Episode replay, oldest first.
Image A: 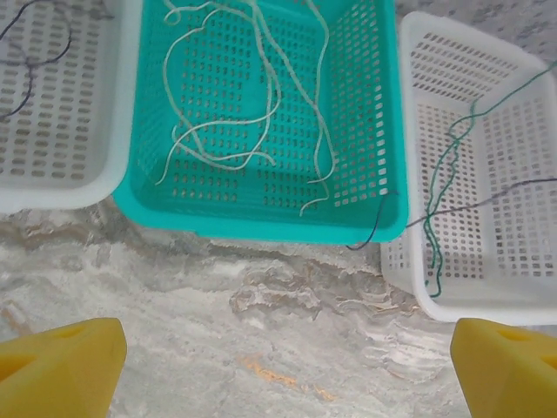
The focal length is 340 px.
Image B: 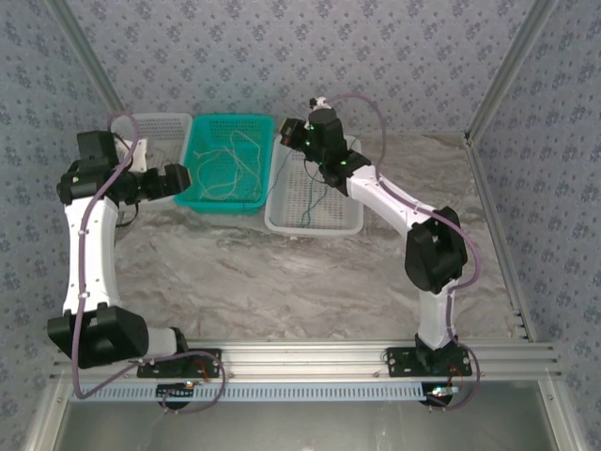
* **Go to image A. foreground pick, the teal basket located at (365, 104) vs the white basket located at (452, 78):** teal basket
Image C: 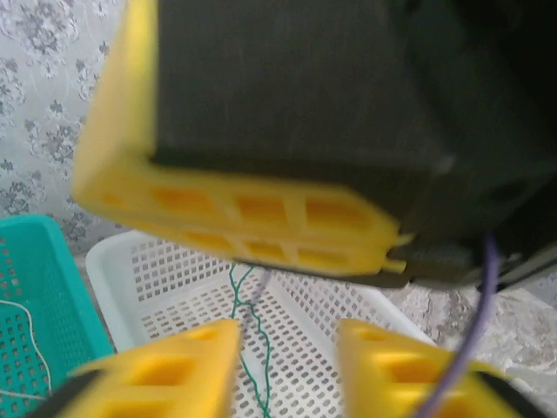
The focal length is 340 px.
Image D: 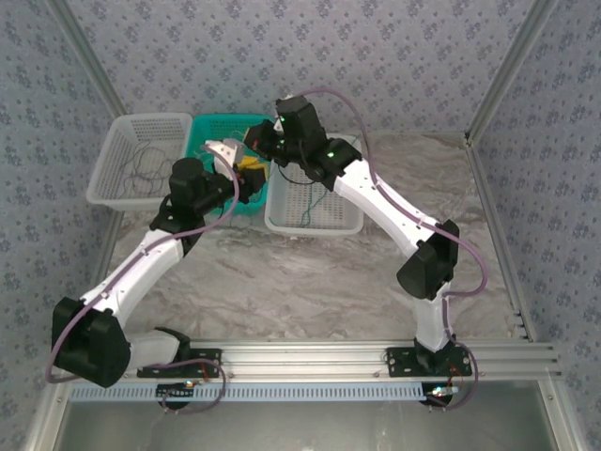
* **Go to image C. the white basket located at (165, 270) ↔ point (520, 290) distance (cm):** 62.1
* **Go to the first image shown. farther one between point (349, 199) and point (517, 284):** point (517, 284)
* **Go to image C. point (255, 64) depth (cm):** 4.2
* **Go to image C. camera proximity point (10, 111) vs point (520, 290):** point (10, 111)
